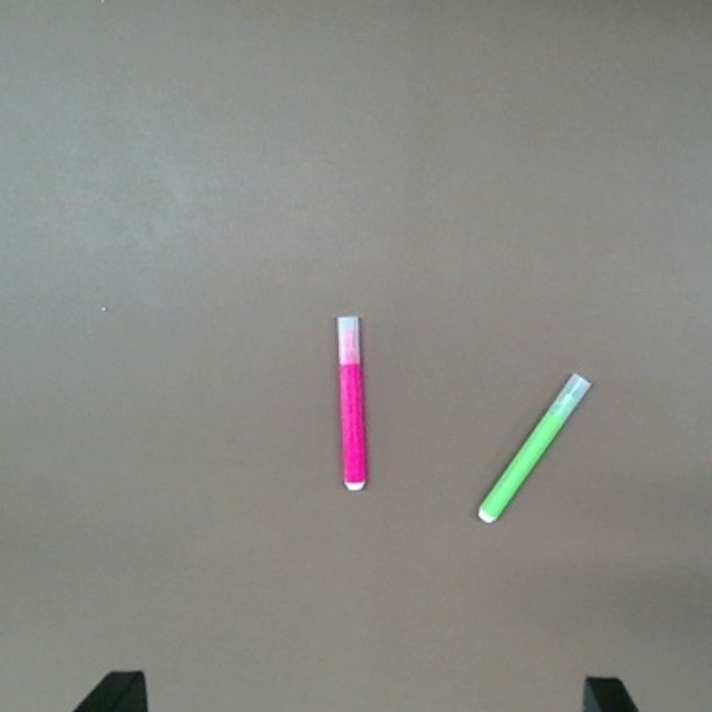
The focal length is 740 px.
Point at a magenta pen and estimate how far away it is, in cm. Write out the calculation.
Location: (353, 404)
Edge pixels: (348, 316), (355, 490)
Apparent size = √((355 - 348)² + (490 - 316)²) = 174 px
True size ≈ 13.3 cm
Depth = focal length × true size / apparent size = 740 × 13.3 / 174 = 56.6 cm
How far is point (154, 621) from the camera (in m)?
0.61
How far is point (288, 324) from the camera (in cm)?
56.4
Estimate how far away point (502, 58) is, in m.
0.53
